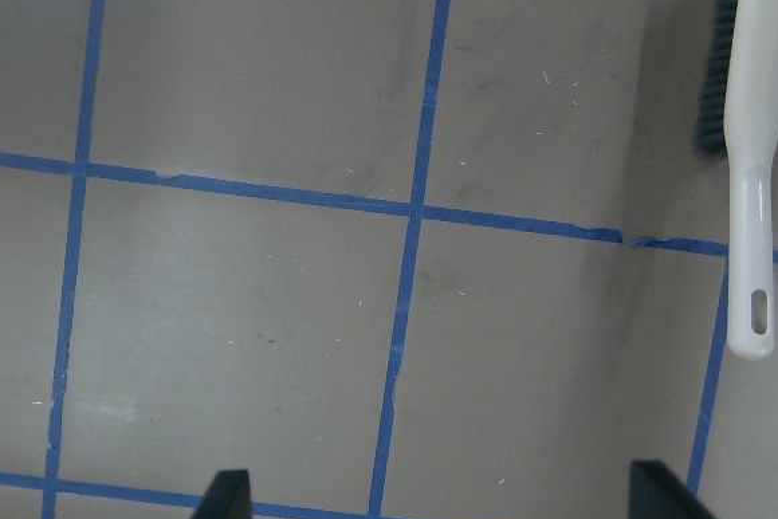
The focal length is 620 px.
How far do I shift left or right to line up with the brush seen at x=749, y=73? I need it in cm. 21.6 centimetres to the right
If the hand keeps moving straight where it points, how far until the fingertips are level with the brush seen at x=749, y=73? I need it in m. 0.255 metres
